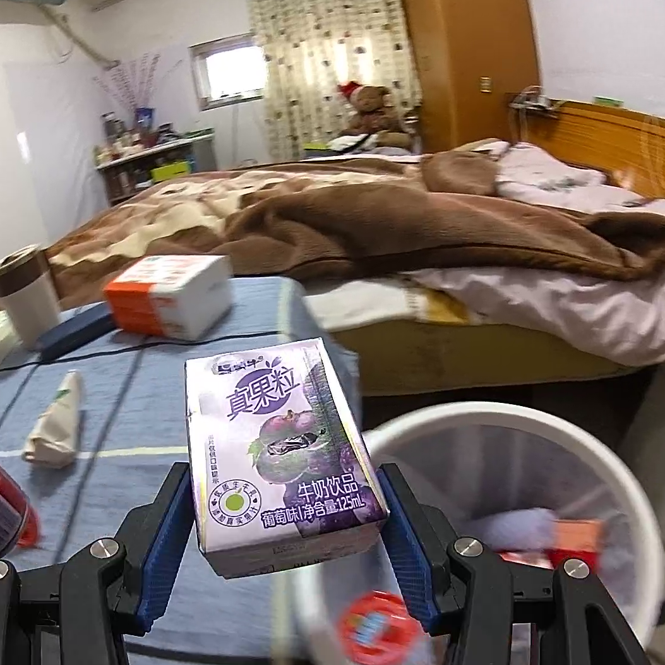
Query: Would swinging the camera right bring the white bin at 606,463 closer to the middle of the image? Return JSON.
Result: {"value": "yes"}
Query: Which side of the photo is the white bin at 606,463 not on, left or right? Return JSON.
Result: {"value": "left"}
